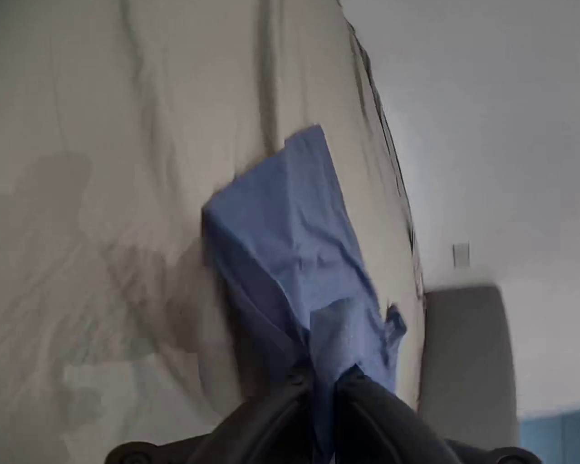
The camera sees point [454, 83] at a depth of 81.7 cm.
The camera sees point [501, 322] at a depth of 100.7 cm.
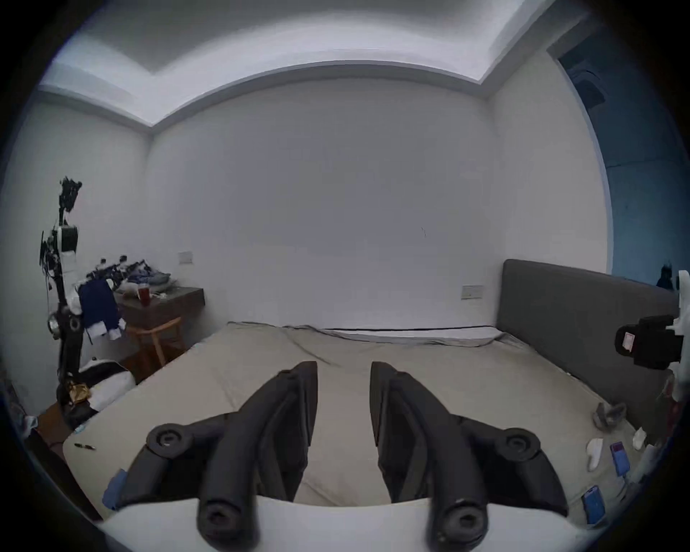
The camera sees point [180, 377] at a depth of 64.0 cm.
The camera sees point [359, 124] at a depth of 111.2 cm.
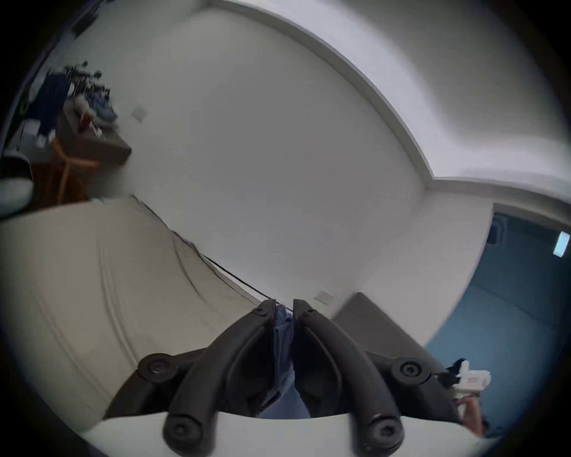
The camera sees point [369, 198] at a depth of 126.3 cm.
The camera sees point [368, 204] at a depth of 127.2 cm.
